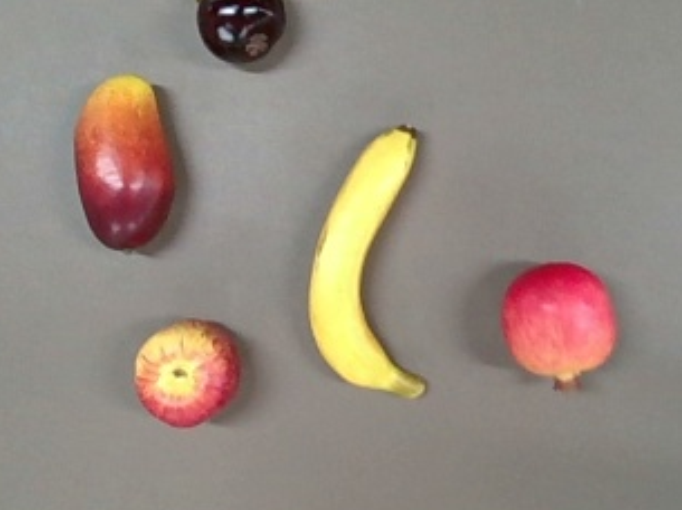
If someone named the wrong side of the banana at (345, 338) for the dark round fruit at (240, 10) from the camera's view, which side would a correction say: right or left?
left
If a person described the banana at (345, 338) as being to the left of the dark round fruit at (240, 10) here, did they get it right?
no
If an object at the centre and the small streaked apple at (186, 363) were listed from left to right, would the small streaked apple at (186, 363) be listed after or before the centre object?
before
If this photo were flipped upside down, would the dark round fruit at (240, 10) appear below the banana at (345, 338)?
yes
